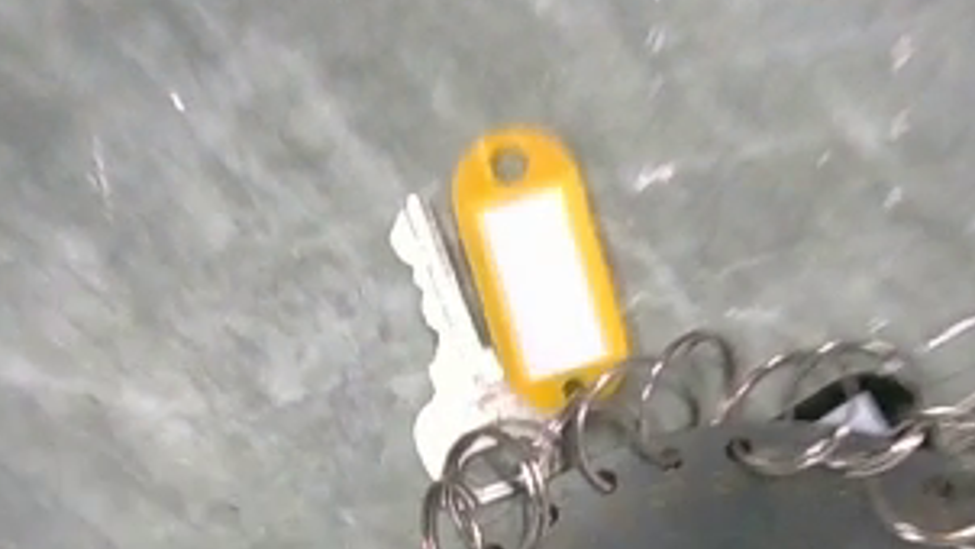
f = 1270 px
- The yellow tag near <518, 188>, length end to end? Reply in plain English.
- In the real world, the longest dimension of the yellow tag near <518, 188> is about 1.8 inches.
